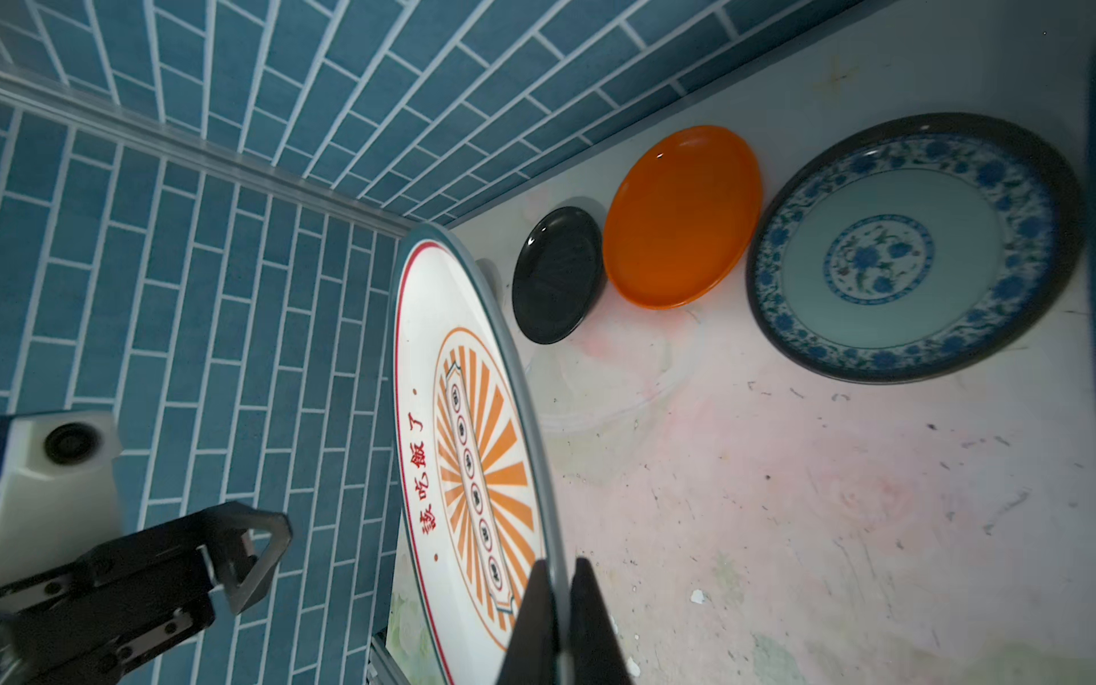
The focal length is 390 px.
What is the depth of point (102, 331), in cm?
50.2
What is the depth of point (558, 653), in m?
0.067
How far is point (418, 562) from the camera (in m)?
0.205
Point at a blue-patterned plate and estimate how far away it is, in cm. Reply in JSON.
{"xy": [915, 250], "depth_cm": 23.1}
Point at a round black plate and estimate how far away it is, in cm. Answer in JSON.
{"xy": [557, 272], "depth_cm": 45.7}
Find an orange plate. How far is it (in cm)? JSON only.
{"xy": [686, 203], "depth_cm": 34.5}
